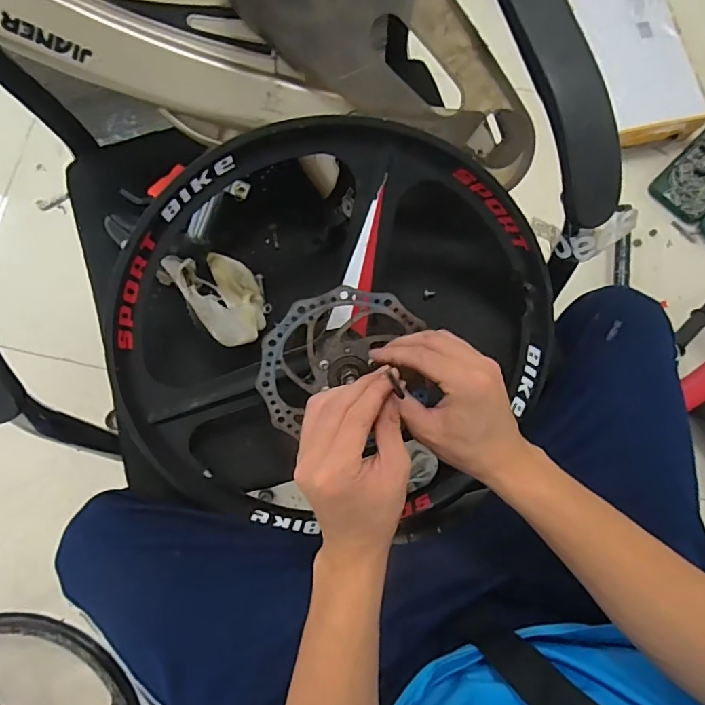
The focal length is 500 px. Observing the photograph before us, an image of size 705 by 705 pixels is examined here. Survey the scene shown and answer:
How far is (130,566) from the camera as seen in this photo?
1.562 ft

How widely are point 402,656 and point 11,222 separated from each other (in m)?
1.16

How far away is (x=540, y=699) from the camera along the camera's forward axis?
0.34 m

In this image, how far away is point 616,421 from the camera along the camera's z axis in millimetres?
503

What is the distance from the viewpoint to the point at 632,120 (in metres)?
1.09

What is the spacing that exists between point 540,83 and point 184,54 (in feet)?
0.99

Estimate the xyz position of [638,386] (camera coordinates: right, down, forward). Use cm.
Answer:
(29.2, 3.5, 51.0)

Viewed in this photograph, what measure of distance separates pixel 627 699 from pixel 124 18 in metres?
0.67

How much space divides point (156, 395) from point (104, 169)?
33.5 centimetres

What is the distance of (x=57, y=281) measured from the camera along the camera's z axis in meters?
1.16

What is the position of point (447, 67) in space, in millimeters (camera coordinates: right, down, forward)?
(87, -262, 461)

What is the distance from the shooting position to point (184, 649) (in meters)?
0.43

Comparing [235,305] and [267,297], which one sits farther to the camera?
[267,297]

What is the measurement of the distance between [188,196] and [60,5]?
0.19 metres

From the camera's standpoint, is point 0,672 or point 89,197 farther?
point 0,672

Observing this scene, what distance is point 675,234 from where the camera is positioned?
3.382 ft

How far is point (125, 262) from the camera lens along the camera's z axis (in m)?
0.42

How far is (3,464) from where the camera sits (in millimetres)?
995

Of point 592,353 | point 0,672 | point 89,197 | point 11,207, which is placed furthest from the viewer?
point 11,207

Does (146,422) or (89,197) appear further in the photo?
(89,197)

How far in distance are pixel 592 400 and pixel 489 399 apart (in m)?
0.22

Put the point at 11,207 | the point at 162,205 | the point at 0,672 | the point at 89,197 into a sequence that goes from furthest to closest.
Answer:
the point at 11,207, the point at 0,672, the point at 89,197, the point at 162,205

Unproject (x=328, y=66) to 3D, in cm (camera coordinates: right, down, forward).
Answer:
(-2.1, -24.7, 43.5)
